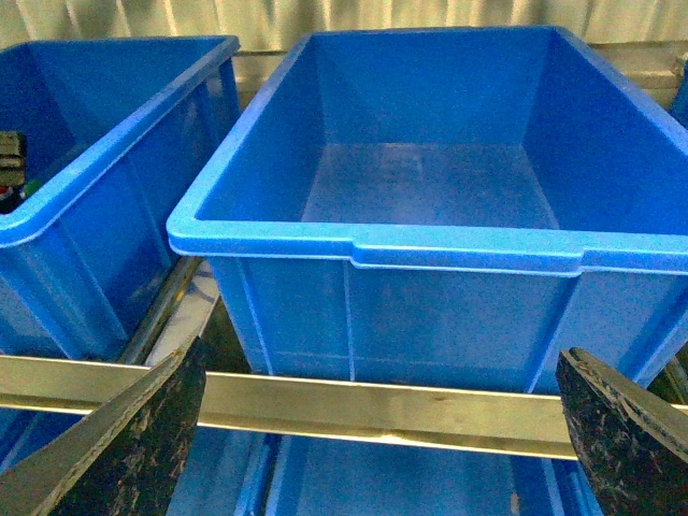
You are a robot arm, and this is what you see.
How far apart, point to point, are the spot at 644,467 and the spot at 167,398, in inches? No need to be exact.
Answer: 3 inches.
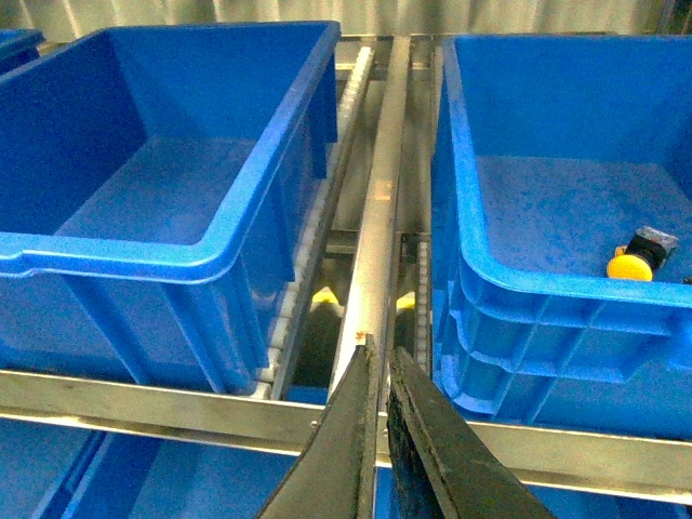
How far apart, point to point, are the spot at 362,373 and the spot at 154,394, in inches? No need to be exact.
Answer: 12 inches.
